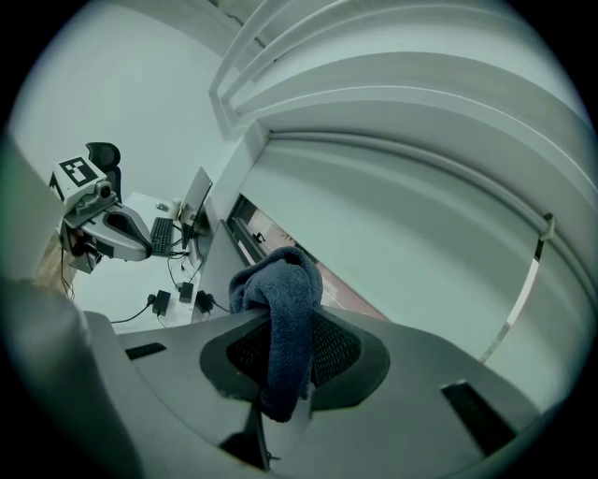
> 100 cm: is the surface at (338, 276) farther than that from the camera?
no
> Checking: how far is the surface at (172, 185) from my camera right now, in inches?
~52.9 in
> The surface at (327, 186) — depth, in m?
~0.651 m
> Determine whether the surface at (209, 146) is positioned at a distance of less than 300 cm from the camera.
yes
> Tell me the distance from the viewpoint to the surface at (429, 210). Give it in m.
~0.377 m
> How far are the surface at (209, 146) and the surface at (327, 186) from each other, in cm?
~174.9 cm
